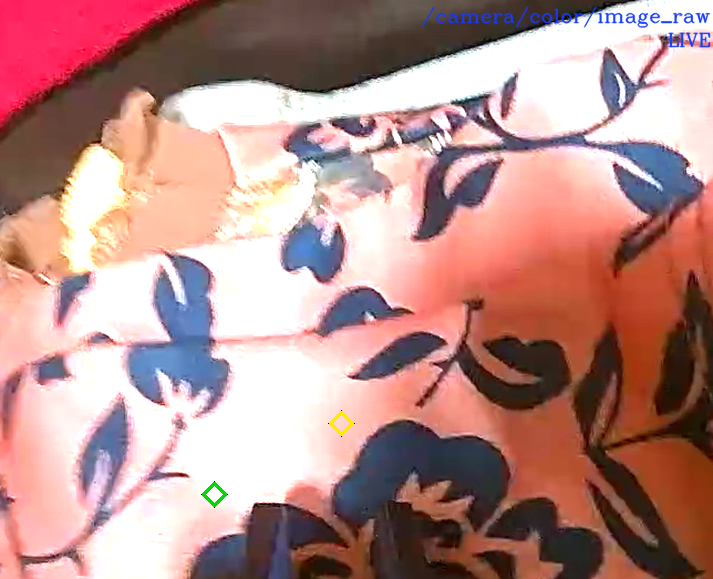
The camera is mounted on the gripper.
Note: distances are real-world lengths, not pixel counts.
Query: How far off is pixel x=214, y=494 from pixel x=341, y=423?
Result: 3.2 cm
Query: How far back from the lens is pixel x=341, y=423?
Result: 13.9 cm
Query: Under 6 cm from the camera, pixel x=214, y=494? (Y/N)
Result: N
